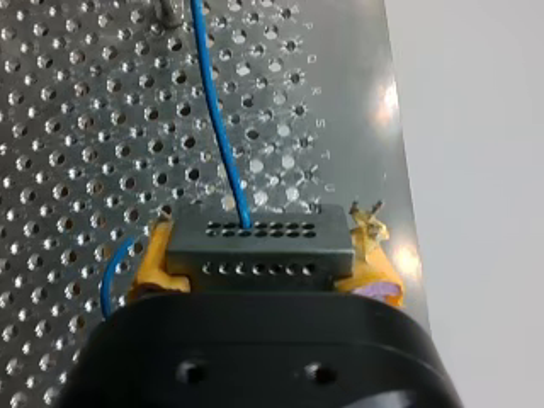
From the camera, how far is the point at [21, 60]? Measured from the camera, the point at [21, 60] is 0.310 m away.
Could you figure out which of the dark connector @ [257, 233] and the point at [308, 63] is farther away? Of the pair the dark connector @ [257, 233] and the point at [308, 63], the one farther out is the point at [308, 63].
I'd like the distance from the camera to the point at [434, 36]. As far as I can tell, the point at [434, 36] is 0.327 m from the camera.
